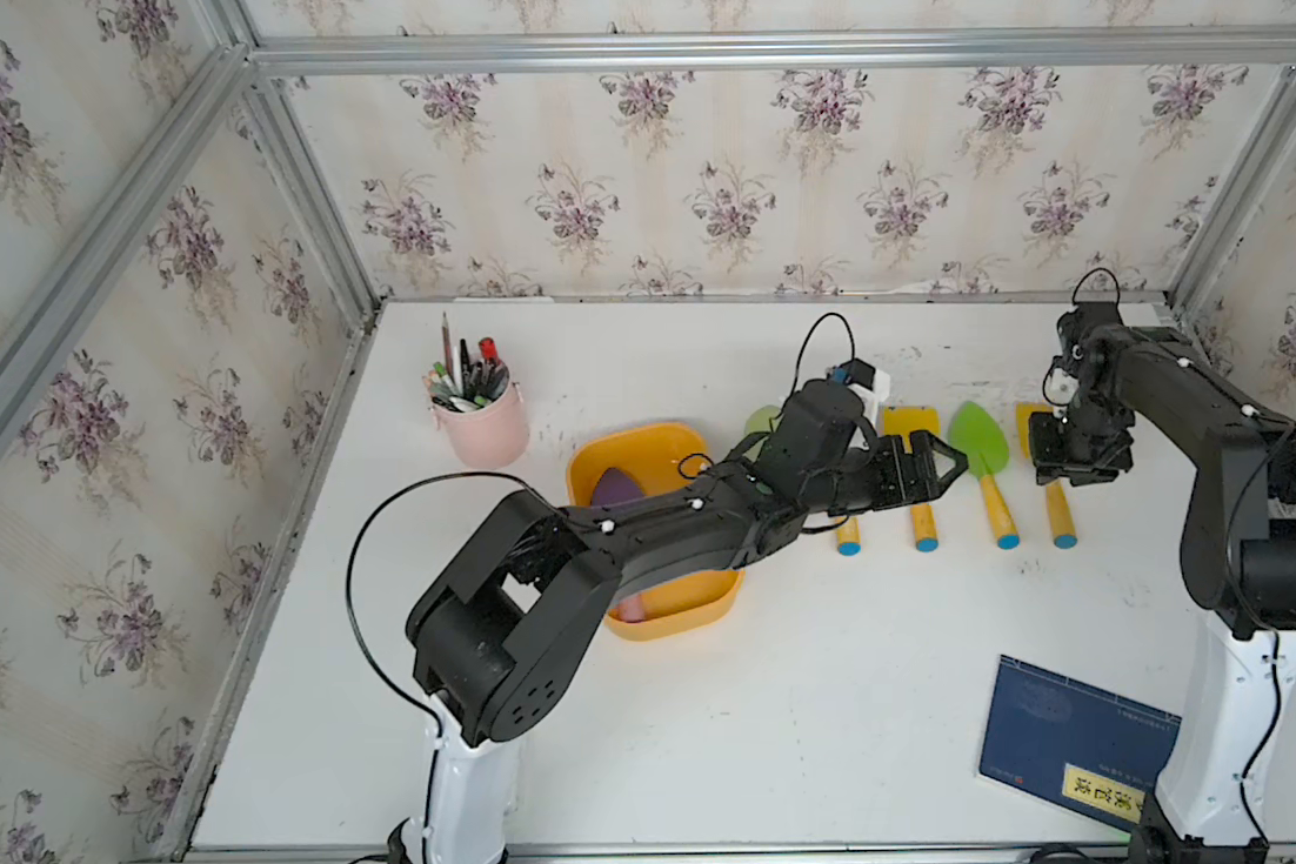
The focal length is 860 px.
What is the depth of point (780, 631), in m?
0.916
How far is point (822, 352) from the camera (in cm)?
73.2
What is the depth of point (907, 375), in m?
1.150
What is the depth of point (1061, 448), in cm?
91.7
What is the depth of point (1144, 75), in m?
1.026
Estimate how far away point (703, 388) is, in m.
1.137
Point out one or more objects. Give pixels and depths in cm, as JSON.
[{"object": "blue book", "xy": [1099, 751], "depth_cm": 83.6}, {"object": "pink pen cup", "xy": [474, 401], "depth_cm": 95.8}]
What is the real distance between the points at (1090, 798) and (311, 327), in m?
1.065
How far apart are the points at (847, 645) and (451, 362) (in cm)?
55.3
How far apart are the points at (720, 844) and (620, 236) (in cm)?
75.5
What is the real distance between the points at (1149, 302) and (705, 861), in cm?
96.4
